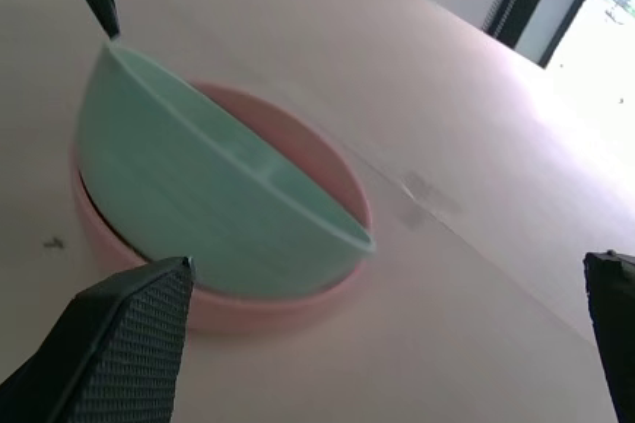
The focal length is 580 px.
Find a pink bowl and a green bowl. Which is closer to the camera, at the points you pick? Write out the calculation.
Pink bowl: pixel (215, 312), depth: about 22.2 cm
Green bowl: pixel (183, 178), depth: about 19.3 cm
Depths: 19.3 < 22.2
Closer: green bowl
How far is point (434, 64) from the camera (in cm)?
57.8
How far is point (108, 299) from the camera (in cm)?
7.5
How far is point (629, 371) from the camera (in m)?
0.082
